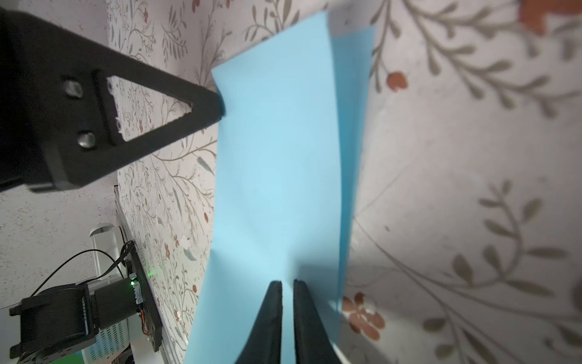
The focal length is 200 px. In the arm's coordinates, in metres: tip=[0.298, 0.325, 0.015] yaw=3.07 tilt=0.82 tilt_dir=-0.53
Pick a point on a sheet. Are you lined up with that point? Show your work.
Sheet: pixel (277, 157)
Spot straight below the gripper: (295, 287)
Error right in the picture ≈ -0.010 m
Error up in the picture ≈ 0.058 m
Picture right, in the arm's axes = (cos(yaw), sin(yaw)) = (cos(3.07), sin(3.07)) = (-0.997, 0.072)
Picture up, in the arm's axes = (-sin(yaw), cos(yaw)) = (-0.072, -0.997)
Move = error right × picture right + error up × picture up = -0.010 × (-0.997, 0.072) + 0.058 × (-0.072, -0.997) = (0.006, -0.059) m
Goal = tip + move = (0.298, 0.325) + (0.006, -0.059) = (0.304, 0.266) m
Distance to move = √(0.006² + (-0.059)²) = 0.059 m
Lined up (within 0.02 m)? 0.059 ≥ 0.02, so no
